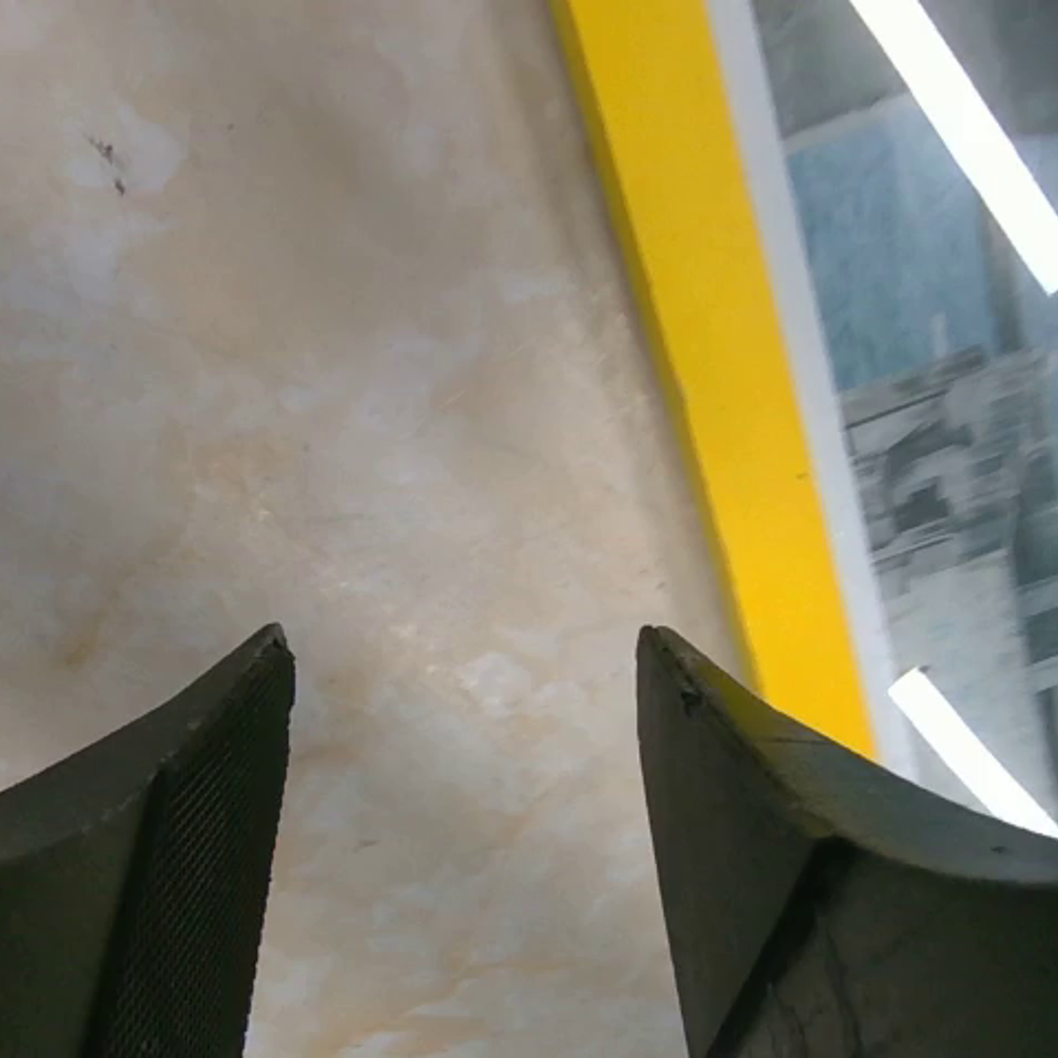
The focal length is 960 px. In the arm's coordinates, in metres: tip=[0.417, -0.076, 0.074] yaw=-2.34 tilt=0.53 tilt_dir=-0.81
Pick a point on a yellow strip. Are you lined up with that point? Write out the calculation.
Yellow strip: at (642, 49)
Going straight down, the gripper lands at: (462, 532)
Error right in the image ≈ 0.031 m
Error up in the image ≈ 0.091 m
Image right, in the arm's axes = (cos(yaw), sin(yaw)) = (cos(-2.34), sin(-2.34)) = (-0.696, -0.718)
Image up, in the arm's axes = (-sin(yaw), cos(yaw)) = (0.718, -0.696)
Move = error right × image right + error up × image up = 0.031 × (-0.696, -0.718) + 0.091 × (0.718, -0.696) = (0.044, -0.086) m
Goal = tip + move = (0.417, -0.076) + (0.044, -0.086) = (0.461, -0.162) m
Length of the move = √(0.044² + (-0.086)²) = 0.097 m
Lined up (within 0.02 m)? 0.097 ≥ 0.02, so no
